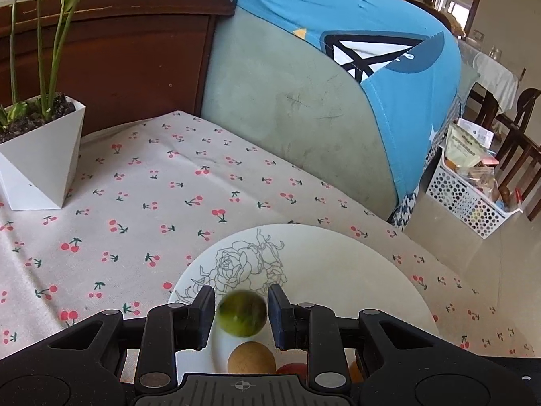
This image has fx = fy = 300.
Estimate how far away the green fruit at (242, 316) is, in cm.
14.7
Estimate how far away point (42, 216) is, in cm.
22.6
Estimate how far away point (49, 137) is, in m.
0.192
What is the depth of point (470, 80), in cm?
119.6
